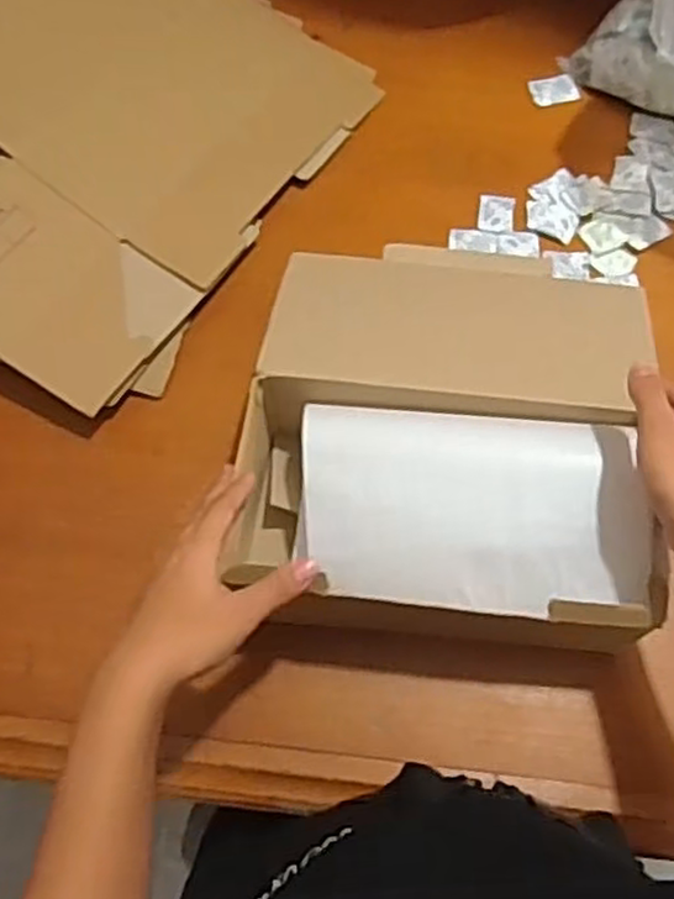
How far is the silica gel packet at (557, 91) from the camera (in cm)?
76.4
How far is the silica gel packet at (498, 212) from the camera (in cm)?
71.4
